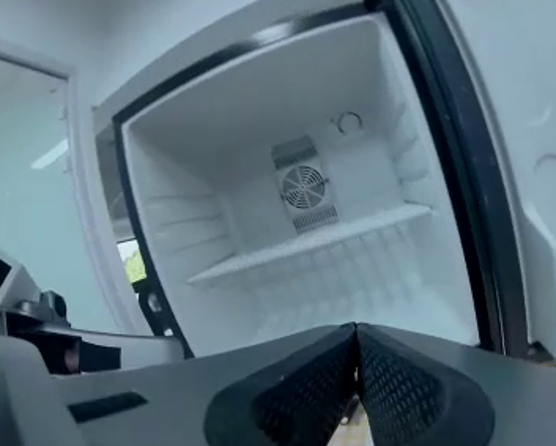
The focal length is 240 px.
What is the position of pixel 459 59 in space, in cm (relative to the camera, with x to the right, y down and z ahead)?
(14.2, -14.3, 13.5)

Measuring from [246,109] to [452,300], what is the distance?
415mm

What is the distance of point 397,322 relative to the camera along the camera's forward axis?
0.323 metres

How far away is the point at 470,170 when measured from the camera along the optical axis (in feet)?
0.504

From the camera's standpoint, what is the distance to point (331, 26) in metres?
0.219

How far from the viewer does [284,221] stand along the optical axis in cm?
48.2

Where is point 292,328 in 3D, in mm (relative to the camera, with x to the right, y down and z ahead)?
(20, 209, 460)

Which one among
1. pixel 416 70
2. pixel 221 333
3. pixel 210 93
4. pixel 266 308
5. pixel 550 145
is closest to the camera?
pixel 550 145

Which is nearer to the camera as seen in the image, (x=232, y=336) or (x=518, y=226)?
(x=518, y=226)

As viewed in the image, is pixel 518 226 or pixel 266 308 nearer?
pixel 518 226

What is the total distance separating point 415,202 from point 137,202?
391mm

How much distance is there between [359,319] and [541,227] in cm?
32.8

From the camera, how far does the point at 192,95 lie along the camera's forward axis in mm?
300

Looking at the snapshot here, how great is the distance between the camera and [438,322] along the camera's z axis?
0.270 metres

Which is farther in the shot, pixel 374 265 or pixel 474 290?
pixel 374 265

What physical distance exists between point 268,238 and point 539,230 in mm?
443

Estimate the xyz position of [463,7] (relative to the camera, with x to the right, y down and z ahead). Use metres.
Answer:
(0.144, -0.194, 0.117)

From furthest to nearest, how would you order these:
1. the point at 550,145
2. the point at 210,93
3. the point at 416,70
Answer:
the point at 210,93, the point at 416,70, the point at 550,145

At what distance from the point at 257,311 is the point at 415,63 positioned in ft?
1.647

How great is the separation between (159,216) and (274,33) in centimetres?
28.3

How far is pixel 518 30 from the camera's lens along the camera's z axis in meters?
0.098

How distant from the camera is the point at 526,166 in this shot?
4.73 inches

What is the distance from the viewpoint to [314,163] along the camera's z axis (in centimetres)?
44.5
